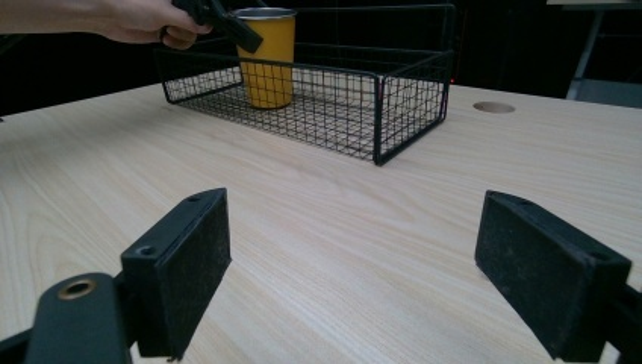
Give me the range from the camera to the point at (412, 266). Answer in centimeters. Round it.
18 cm
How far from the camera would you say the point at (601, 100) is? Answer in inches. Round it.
64 in
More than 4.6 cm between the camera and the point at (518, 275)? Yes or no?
yes
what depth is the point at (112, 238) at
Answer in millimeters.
218 mm
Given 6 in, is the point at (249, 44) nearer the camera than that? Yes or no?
no
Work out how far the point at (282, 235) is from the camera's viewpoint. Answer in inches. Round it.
8 in
